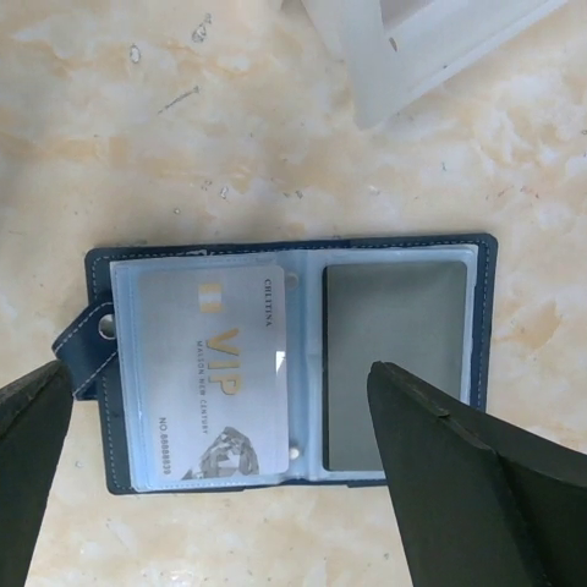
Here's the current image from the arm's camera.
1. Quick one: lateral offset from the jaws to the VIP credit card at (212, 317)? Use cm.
Left 0.5 cm.
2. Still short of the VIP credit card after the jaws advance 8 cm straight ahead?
No.
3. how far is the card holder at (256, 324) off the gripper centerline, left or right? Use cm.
Right 1.1 cm.
